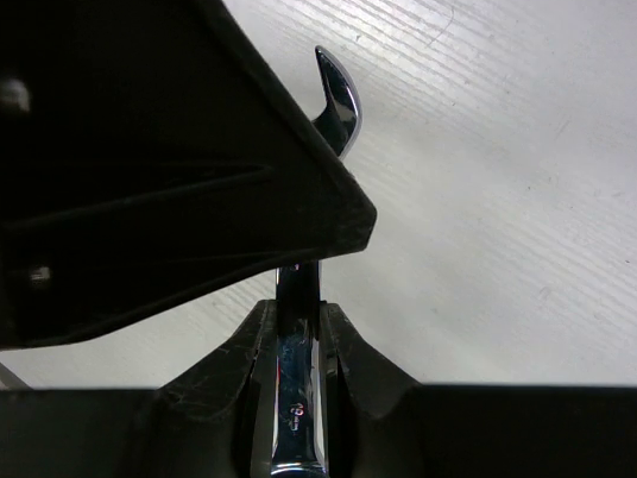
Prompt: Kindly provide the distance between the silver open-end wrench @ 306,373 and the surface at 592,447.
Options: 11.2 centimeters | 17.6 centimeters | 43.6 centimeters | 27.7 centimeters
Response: 11.2 centimeters

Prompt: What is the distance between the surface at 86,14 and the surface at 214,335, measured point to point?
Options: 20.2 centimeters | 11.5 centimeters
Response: 20.2 centimeters

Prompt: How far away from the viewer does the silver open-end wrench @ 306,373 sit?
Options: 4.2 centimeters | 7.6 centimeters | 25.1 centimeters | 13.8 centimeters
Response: 13.8 centimeters

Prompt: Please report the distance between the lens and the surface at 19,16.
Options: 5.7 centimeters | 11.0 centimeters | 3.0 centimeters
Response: 5.7 centimeters

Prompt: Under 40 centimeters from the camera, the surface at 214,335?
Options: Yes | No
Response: Yes

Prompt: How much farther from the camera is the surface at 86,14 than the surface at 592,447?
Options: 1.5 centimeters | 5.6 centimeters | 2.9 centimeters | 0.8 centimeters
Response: 2.9 centimeters

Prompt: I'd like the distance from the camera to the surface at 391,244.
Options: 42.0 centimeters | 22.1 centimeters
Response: 22.1 centimeters

